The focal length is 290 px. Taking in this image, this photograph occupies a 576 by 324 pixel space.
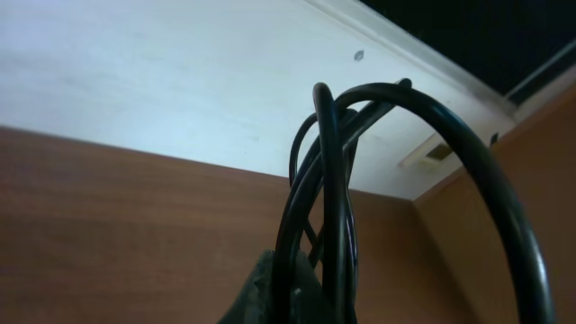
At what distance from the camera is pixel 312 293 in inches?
2.57

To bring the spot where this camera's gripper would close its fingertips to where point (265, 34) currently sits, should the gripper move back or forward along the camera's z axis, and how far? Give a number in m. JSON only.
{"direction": "forward", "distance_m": 0.332}

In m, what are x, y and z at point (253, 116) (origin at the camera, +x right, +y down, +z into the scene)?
(-0.065, -0.085, 0.541)

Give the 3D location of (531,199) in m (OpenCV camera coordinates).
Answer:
(0.613, 0.093, 0.729)

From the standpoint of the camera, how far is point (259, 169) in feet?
2.183

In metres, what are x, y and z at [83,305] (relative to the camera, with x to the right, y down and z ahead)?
(-0.254, 0.177, 0.357)

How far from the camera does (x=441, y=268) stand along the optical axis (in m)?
0.816

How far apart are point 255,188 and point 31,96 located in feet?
1.312

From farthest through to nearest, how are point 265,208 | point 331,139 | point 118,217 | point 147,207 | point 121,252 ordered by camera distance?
1. point 265,208
2. point 147,207
3. point 118,217
4. point 121,252
5. point 331,139

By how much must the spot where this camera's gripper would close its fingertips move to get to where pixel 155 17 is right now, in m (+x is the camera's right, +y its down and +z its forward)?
(-0.172, -0.221, 0.280)

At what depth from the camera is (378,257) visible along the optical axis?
705 millimetres

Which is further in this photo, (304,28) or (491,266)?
(491,266)

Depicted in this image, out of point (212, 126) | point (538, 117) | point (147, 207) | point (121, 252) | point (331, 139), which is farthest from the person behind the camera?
point (538, 117)

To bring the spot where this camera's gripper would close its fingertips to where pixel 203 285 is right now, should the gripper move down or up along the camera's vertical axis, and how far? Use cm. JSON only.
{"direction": "down", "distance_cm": 15.6}

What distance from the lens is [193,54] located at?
42.4 cm

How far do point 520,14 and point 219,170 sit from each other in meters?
0.682

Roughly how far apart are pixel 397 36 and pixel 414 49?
5.1cm

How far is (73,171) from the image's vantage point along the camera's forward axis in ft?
1.492

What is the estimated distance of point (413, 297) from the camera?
0.679 metres

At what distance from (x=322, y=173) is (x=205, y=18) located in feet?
1.271

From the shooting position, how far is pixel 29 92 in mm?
412

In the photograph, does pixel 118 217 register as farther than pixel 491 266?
No

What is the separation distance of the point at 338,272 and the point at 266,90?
0.458m

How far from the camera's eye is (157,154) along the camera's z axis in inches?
21.96

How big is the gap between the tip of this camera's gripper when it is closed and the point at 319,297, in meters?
0.032

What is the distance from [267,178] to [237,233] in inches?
6.85

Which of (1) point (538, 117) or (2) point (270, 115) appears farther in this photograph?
(1) point (538, 117)
